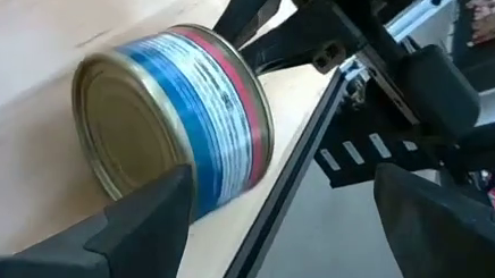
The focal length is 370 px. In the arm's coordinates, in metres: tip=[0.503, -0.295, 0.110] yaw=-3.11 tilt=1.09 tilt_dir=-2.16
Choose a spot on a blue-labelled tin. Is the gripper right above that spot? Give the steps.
Blue-labelled tin: at (182, 123)
Where the gripper would land: (217, 195)
Error right in the picture ≈ -0.021 m
Error up in the picture ≈ 0.019 m
Picture right, in the arm's axes = (cos(yaw), sin(yaw)) = (cos(-3.11), sin(-3.11)) = (-1.000, -0.032)
Picture up, in the arm's axes = (-sin(yaw), cos(yaw)) = (0.032, -1.000)
Move = error right × picture right + error up × picture up = -0.021 × (-1.000, -0.032) + 0.019 × (0.032, -1.000) = (0.022, -0.018) m
Goal = tip + move = (0.503, -0.295) + (0.022, -0.018) = (0.525, -0.313) m
Distance to move = √(0.022² + (-0.018)²) = 0.028 m
Lined up (within 0.02 m)? 0.028 ≥ 0.02, so no
